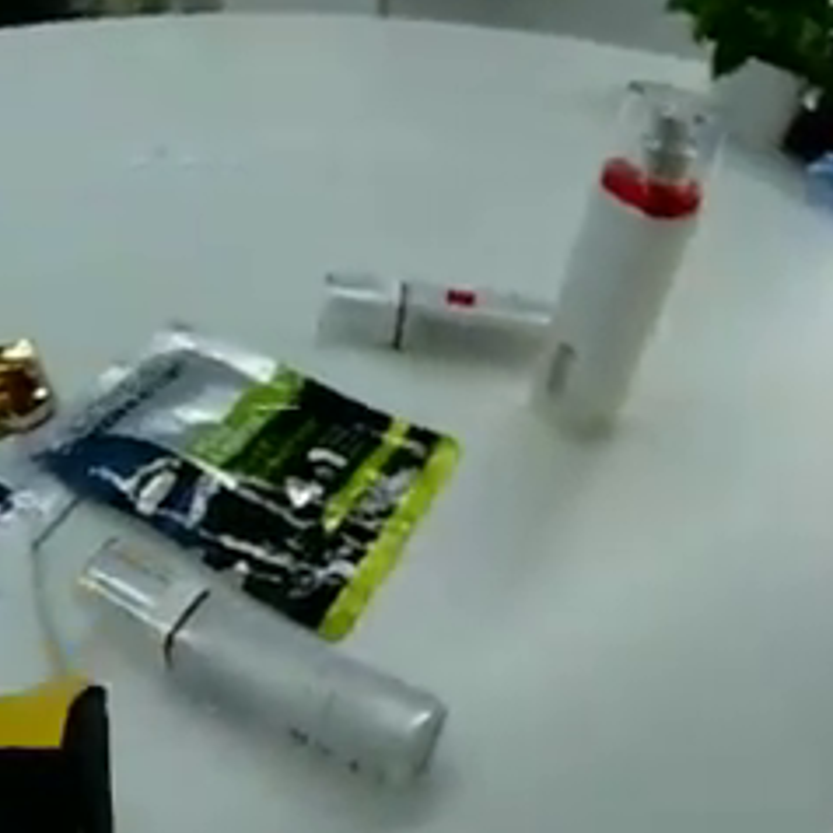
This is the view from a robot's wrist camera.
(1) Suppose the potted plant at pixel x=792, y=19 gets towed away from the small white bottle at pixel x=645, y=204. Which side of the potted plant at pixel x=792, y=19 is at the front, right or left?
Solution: Right.
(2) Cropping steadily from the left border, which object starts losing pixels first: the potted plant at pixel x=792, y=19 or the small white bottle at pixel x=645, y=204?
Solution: The small white bottle.
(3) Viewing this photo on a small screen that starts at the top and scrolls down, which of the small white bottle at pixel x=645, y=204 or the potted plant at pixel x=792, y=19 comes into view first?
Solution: The potted plant.
